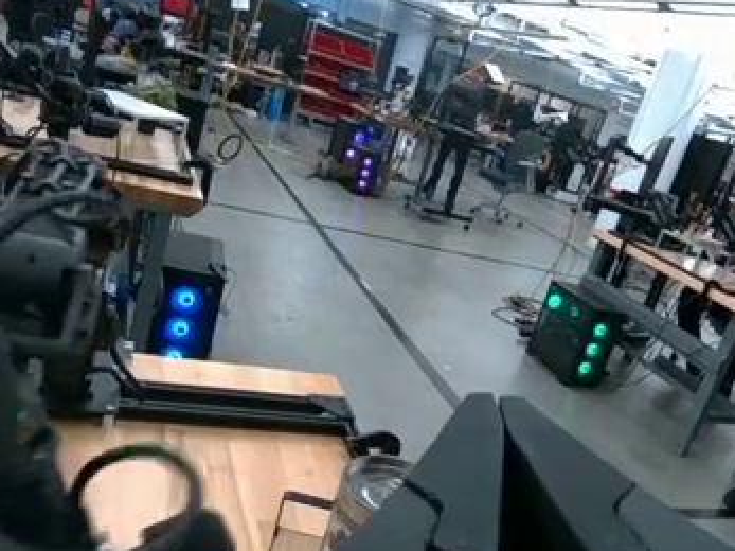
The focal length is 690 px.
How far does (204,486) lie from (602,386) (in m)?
3.462

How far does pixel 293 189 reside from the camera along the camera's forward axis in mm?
5873

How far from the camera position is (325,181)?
20.773 feet

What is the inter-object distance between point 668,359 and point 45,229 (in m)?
4.245

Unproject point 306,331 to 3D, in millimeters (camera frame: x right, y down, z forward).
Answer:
(-291, 277, 3424)

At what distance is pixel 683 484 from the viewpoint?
117.59 inches

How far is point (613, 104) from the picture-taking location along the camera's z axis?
546.4 centimetres

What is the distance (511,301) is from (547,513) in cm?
469.0

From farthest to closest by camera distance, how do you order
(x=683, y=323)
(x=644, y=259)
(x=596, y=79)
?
(x=596, y=79) > (x=683, y=323) > (x=644, y=259)

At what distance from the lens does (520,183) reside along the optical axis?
577.9 centimetres

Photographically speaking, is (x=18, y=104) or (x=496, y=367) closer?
(x=18, y=104)

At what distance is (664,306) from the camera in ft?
10.929

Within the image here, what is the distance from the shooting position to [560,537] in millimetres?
68

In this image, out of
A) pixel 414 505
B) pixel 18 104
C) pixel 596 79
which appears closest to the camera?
pixel 414 505

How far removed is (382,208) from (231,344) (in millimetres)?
3207

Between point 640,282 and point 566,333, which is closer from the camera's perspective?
point 640,282

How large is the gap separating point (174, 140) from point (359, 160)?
397.0 cm

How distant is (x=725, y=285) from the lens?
272.4 cm

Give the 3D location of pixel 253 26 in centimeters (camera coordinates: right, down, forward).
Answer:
(-81.8, -181.7, 526.3)

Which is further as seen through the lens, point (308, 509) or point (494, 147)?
point (494, 147)

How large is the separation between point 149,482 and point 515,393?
2.871m

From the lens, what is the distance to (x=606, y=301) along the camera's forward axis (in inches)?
139.38

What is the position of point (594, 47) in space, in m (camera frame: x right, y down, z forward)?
(1.824, -1.827, 5.467)
